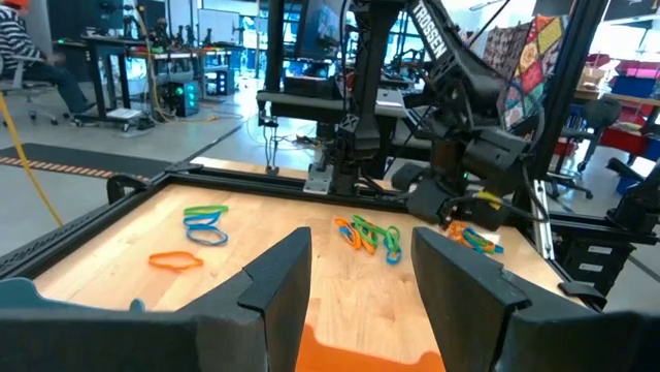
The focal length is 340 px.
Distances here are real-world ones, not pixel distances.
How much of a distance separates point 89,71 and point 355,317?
5.010 meters

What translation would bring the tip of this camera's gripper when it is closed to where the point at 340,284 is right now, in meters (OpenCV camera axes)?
(0.001, 0.110, 0.343)

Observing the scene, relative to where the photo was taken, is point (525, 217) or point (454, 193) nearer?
point (454, 193)

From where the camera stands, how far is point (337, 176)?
2.221 ft

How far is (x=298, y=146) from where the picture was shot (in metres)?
3.605

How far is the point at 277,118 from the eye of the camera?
1101 millimetres

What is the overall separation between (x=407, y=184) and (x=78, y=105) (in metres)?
4.465

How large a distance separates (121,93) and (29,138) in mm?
1150

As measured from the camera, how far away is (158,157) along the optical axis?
10.239ft

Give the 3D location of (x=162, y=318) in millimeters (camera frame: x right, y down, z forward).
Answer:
(-18, 13, 34)

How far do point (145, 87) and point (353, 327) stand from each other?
4.802m

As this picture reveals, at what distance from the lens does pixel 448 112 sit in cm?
44.9

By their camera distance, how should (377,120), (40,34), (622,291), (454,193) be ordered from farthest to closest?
(40,34) > (622,291) > (377,120) > (454,193)

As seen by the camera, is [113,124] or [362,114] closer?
[362,114]

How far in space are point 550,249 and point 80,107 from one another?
4.654 meters

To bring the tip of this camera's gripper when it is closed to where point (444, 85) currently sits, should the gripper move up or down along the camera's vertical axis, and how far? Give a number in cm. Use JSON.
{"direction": "up", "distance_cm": 15.9}

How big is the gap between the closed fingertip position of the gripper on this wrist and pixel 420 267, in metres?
0.019

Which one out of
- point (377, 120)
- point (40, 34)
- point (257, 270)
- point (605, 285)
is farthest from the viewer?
point (40, 34)

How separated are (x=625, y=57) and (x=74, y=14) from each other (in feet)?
20.307

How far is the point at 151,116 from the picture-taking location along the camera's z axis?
160.46 inches

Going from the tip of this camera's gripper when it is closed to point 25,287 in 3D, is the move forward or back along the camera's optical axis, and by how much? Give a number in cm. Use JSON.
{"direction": "forward", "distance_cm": 20.7}

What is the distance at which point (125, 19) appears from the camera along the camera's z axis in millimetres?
3857

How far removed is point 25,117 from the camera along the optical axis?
386.5 cm

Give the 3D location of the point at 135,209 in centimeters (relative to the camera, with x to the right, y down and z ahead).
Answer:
(-34.5, 3.5, 58.2)

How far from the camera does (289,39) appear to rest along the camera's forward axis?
103.2cm

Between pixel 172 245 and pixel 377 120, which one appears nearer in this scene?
pixel 172 245

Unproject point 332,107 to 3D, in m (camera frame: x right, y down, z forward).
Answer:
(0.000, -0.239, 0.983)
